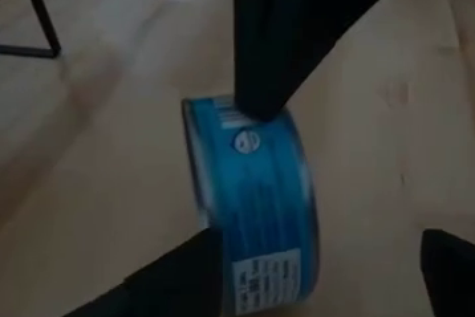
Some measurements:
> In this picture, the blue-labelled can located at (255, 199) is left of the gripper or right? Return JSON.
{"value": "left"}
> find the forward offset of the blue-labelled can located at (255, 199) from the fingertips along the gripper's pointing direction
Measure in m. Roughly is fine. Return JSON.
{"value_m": 0.02}
